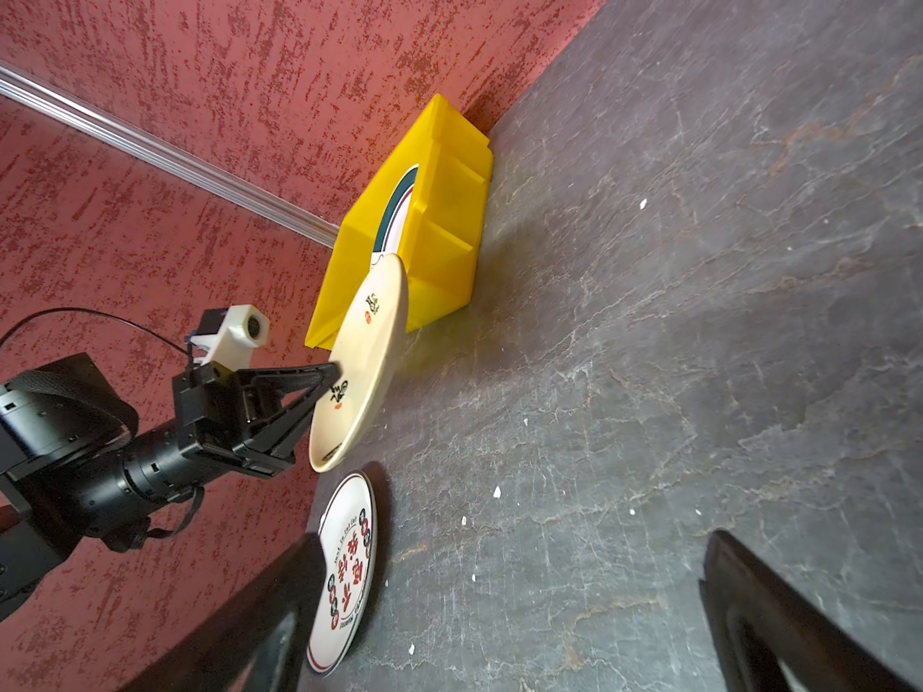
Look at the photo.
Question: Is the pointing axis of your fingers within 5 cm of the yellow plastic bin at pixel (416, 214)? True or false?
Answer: False.

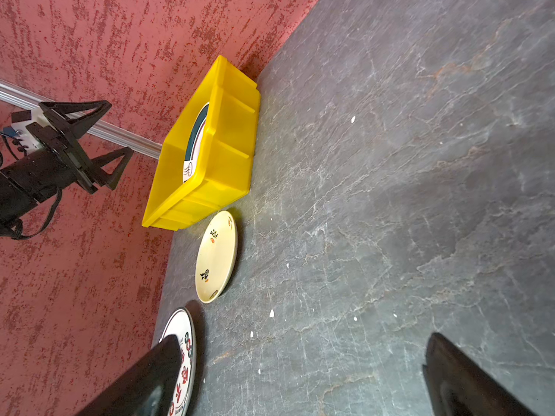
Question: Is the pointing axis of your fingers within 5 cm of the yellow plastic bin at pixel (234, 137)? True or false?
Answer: False.

